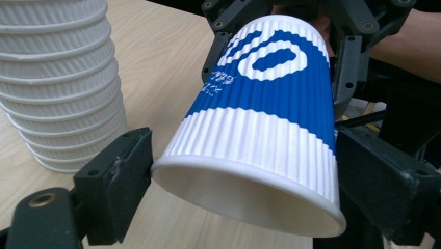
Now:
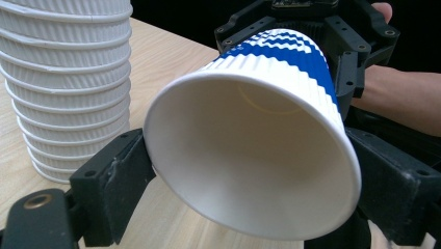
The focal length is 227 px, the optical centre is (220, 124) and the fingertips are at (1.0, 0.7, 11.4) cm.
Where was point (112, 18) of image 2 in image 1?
out of view
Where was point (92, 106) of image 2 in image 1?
[77, 93]
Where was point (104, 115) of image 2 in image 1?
[93, 101]
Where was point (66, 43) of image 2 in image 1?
[30, 26]
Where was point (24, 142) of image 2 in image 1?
[20, 136]
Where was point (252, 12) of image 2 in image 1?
out of view
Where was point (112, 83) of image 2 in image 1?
[95, 66]
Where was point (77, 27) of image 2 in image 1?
[39, 6]
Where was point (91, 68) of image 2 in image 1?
[66, 53]
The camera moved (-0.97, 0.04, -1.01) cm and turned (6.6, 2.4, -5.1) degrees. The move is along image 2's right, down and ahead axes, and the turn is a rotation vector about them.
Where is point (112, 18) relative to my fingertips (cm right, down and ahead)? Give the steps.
Same point in image 1: out of view, so can't triangulate
Depth by eye: about 13.0 cm
Right of the camera: about -6.3 cm
Down from the camera: about -6.2 cm
From the fingertips = (right, down, depth) - fingertips = (-6.3, -6.2, 13.0) - (1.0, 0.7, 11.4) = (-7.3, -6.9, 1.6) cm
Would closing now pinch that exact spot? no
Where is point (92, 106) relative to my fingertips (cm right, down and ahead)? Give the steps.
Same point in image 1: (77, 93)
Lens distortion: small
Corrected for the turn = (77, 93) rotated by (-6.6, -2.4, 5.1) degrees = (67, 106)
Disparity in x = 67 - 92 = -25 px
Pixels from centre = 67 - 220 = -153 px
Depth = (focal length * move right - pixels from centre * move ahead) / disparity = (227 * (-0.97) - (-153) * (-1.01)) / (-25) = (-220.19 - 154.53) / (-25) = -374.72 / (-25) = 15.0 cm
Right of the camera = (x - centre x) * depth / focal length = (92 - 220) * 15.0 / 227 = -8.5 cm
Down from the camera = (y - centre y) * depth / focal length = (106 - 124) * 15.0 / 227 = -1.2 cm
From the fingertips = (right, down, depth) - fingertips = (-8.5, -1.2, 15.0) - (1.0, 0.7, 11.4) = (-9.5, -1.9, 3.6) cm
Would closing now pinch that exact spot? no
